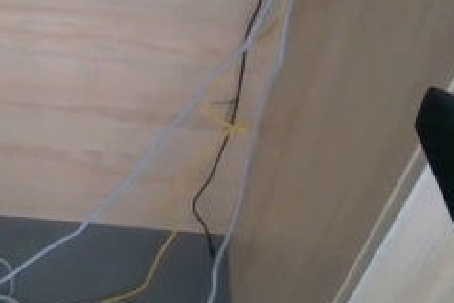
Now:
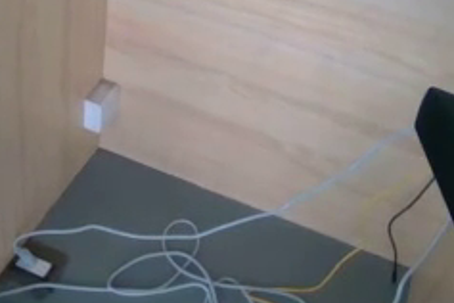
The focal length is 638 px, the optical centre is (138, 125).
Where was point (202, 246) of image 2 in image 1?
[17, 283]
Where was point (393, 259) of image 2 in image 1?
[206, 234]
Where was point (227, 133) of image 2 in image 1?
[13, 156]
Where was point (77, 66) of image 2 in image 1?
out of view
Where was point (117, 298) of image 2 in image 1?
out of view
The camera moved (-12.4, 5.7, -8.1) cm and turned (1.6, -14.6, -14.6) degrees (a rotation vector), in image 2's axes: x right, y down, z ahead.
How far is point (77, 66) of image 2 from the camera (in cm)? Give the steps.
Same point in image 1: out of view, so can't triangulate
Estimated depth ≈ 124.2 cm
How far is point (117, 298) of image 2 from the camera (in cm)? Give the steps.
Same point in image 1: out of view, so can't triangulate
Estimated depth ≈ 127.2 cm
